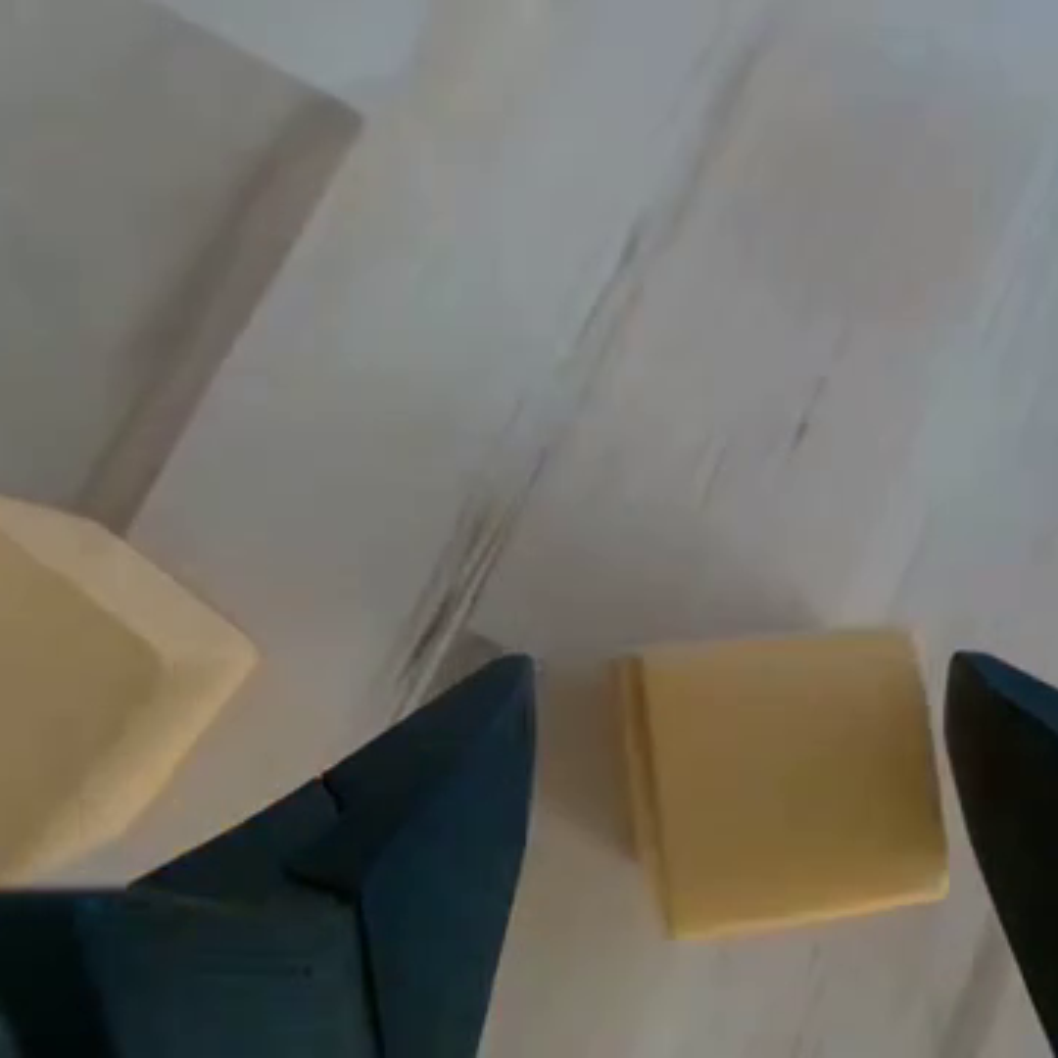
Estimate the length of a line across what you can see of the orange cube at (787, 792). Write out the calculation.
True size ≈ 3.1 cm
Edge pixels: (770, 636), (803, 928)
Size in pixels = √((803 − 770)² + (928 − 636)²) = 294 px
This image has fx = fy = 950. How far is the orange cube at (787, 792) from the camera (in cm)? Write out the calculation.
Depth = focal length × true size / size in pixels = 950 × 3.1 / 294 = 10.0 cm
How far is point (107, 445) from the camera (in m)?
0.12
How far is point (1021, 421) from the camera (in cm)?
13.9
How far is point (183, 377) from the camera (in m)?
0.12
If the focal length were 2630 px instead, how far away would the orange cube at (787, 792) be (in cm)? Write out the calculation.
Depth = focal length × true size / size in pixels = 2630 × 3.1 / 294 = 27.7 cm
